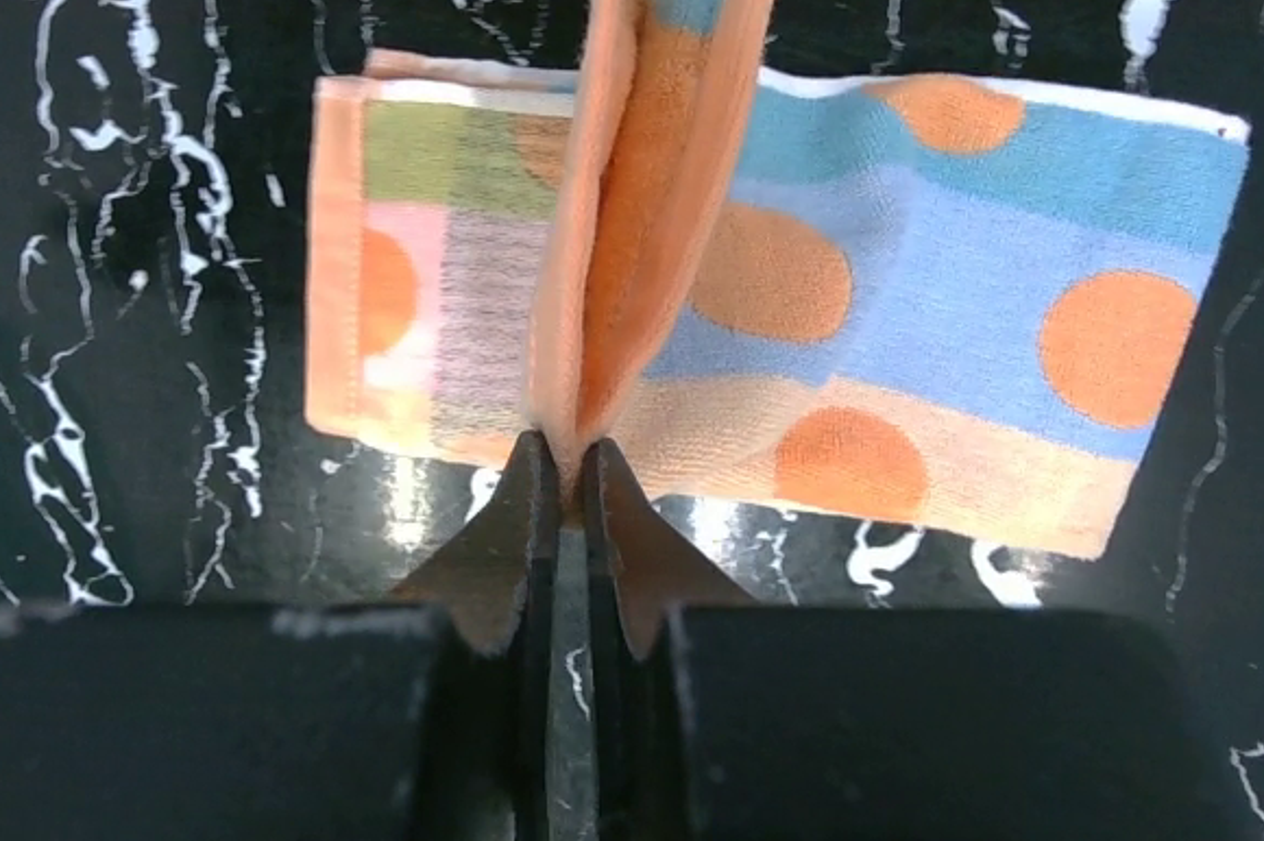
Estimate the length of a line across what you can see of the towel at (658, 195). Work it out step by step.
Actual size ≈ 26.5 cm
Edge pixels: (335, 78), (1169, 380)
Size in the image = √((1169 - 335)² + (380 - 78)²) = 887 px
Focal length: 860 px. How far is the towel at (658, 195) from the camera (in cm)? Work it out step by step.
Distance = focal length · actual size / size in the image = 860 · 26.5 / 887 = 25.7 cm
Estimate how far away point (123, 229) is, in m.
0.284
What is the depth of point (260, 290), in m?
0.284
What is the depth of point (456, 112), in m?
0.254
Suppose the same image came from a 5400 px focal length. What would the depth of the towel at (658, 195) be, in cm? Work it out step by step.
Distance = focal length · actual size / size in the image = 5400 · 26.5 / 887 = 161.3 cm
